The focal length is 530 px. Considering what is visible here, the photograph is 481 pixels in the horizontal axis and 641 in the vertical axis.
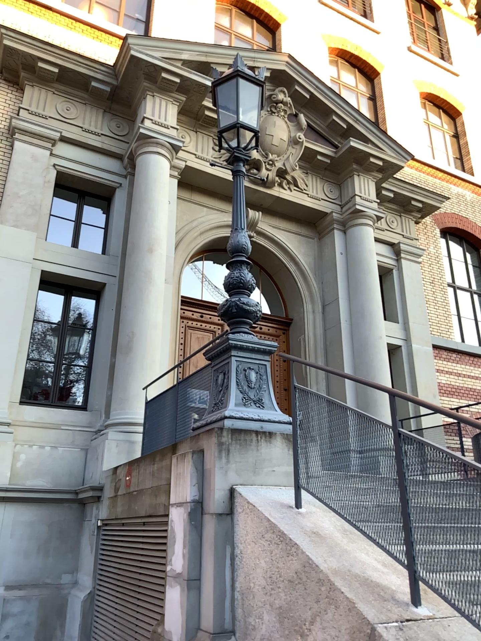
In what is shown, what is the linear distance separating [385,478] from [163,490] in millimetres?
1933

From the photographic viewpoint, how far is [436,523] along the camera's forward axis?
2309 millimetres

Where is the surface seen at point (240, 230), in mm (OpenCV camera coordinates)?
(9, -742, 4727)

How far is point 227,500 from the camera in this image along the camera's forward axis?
3.48 m

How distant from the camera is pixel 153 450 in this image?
471cm

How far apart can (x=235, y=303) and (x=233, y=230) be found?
674mm

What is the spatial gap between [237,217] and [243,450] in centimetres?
207

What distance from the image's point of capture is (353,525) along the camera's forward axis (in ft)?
9.59

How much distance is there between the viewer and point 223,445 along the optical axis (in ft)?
12.1

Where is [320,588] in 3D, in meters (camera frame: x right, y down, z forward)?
(0.39, 1.32, 2.55)

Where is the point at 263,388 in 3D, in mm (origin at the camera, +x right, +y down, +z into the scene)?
(184, 582, 4156)

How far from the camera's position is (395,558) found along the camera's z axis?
2.55m

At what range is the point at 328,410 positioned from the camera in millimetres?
3277

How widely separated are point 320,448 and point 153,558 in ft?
5.80

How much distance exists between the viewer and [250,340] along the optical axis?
14.1 feet

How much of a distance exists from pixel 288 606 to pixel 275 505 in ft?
1.96

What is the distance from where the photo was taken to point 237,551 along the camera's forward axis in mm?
3324
